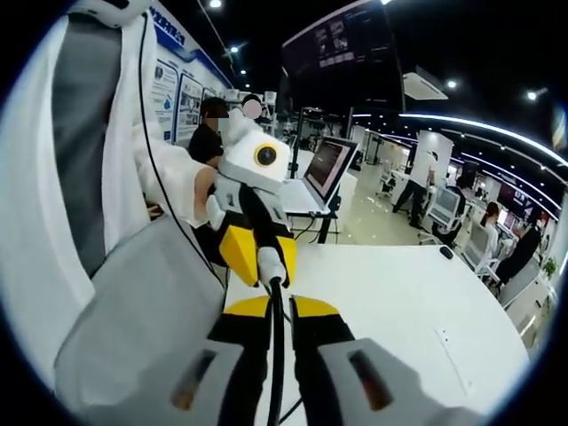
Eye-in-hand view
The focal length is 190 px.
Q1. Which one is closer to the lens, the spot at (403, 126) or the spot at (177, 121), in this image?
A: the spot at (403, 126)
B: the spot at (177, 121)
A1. B

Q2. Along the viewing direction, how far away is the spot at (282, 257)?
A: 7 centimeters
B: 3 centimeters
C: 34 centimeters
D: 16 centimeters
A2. D

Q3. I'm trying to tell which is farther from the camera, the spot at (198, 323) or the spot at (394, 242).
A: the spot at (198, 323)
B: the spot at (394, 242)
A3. B

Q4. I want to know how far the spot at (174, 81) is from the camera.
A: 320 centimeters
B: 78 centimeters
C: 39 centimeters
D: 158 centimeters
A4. D

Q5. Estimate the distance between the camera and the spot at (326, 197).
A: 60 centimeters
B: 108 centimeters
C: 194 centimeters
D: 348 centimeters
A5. A

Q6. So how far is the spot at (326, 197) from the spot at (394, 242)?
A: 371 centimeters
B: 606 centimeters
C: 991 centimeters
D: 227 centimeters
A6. D

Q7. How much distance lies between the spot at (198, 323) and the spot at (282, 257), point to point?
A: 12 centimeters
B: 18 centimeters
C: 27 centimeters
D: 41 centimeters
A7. C

